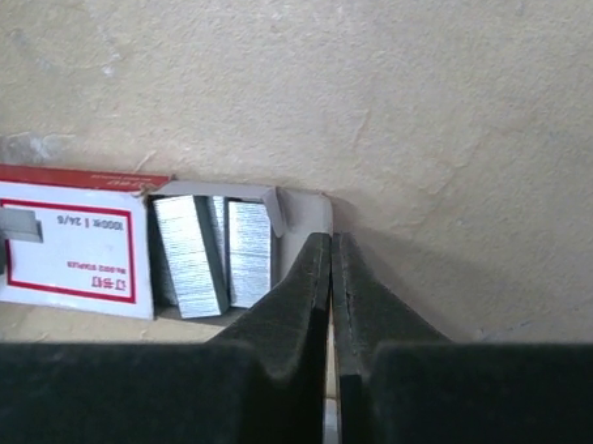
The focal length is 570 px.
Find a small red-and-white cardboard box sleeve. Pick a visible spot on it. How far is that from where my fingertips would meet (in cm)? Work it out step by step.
Where the fingertips would meet: pixel (330, 243), depth ~ 15.0 cm
Small red-and-white cardboard box sleeve: pixel (79, 253), depth ~ 15.9 cm
Forward = object depth - fingertip depth = 15.9 - 15.0 = 0.9 cm
Right of the fingertips ~ -7.1 cm
Down from the fingertips ~ 0.4 cm
Distance = sqrt(forward**2 + right**2 + down**2) = sqrt(0.9**2 + (-7.1)**2 + 0.4**2) = 7.2 cm
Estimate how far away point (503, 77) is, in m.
0.14
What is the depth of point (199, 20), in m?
0.15
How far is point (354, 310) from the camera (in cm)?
9.2
